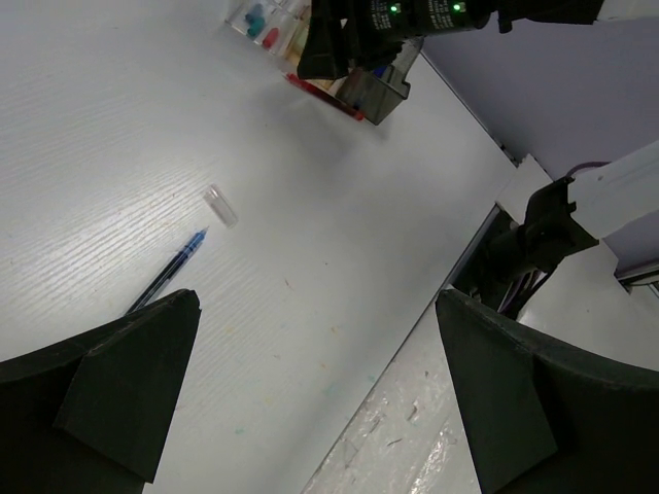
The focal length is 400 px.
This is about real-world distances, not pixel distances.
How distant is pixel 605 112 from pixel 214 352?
27.32 inches

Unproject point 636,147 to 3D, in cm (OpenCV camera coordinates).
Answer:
(49.5, -17.1, 64.8)

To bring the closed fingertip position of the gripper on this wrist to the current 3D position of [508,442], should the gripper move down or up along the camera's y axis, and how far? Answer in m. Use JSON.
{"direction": "down", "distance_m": 0.027}

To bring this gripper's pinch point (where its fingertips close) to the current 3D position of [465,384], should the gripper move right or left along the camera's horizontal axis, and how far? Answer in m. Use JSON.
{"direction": "right", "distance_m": 0.046}

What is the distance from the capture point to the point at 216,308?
0.36 meters

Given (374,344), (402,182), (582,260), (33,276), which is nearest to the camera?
(33,276)

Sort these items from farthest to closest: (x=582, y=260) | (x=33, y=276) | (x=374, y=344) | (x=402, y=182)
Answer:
1. (x=582, y=260)
2. (x=402, y=182)
3. (x=374, y=344)
4. (x=33, y=276)

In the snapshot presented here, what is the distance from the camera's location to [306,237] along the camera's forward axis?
1.419 feet

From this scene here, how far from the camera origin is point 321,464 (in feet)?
1.15

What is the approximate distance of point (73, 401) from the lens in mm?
80

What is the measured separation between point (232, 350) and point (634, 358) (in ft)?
2.23

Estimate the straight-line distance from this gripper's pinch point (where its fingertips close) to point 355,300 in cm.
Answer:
28.7

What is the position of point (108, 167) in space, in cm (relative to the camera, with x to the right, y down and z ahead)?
(-19.9, -7.6, 35.5)

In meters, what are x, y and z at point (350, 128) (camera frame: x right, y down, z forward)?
(0.024, -0.166, 0.534)

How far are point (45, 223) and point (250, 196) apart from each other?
0.18m

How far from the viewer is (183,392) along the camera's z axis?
0.32m

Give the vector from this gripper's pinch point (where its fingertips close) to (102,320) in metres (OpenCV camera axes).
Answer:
(-0.172, 0.036, 0.159)

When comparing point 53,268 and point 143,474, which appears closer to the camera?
point 143,474

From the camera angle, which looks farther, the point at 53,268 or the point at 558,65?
the point at 558,65

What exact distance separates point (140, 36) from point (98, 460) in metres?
0.46

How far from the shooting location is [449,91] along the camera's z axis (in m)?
0.70

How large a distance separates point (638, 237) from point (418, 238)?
19.19 inches

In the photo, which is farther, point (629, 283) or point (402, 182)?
point (629, 283)

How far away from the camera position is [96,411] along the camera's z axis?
8.7cm

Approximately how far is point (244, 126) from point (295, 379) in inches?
10.87

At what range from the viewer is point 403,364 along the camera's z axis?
0.43 m

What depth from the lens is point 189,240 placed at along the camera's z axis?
36.7cm
